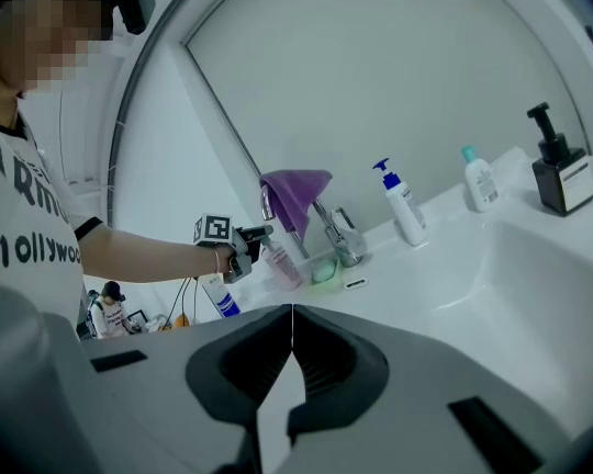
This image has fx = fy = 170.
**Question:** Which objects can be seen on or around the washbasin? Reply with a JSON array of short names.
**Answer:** ["purple cloth", "tap", "white pump bottle with blue top", "white bottle with teal cap", "black pump bottle", "pink bottle", "green soap dish", "white and blue tube"]

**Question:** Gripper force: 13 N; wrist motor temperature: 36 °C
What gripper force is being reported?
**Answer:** The gripper force is 13 N.

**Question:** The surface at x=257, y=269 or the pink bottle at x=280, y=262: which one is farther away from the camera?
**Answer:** Comparing the surface at x=257, y=269 with the pink bottle at x=280, y=262, the object at greater depth is the surface at x=257, y=269.

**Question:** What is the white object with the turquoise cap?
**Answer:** A small bottle

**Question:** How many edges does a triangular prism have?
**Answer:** Nine edges

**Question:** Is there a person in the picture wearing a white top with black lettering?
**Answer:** Yes, there is.

